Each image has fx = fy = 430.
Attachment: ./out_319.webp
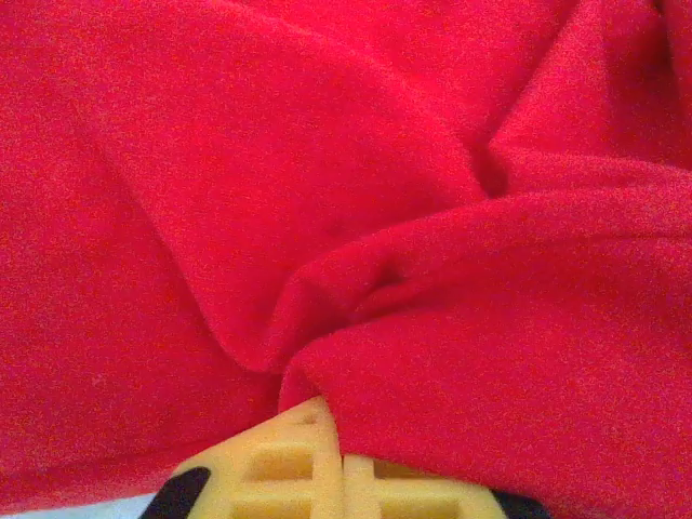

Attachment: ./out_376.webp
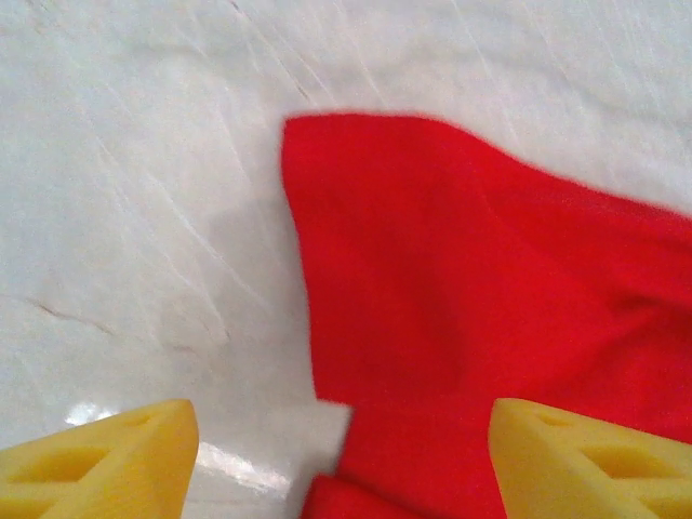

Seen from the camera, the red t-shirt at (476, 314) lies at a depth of 13.5 cm.
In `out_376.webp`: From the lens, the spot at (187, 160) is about 12.8 cm away.
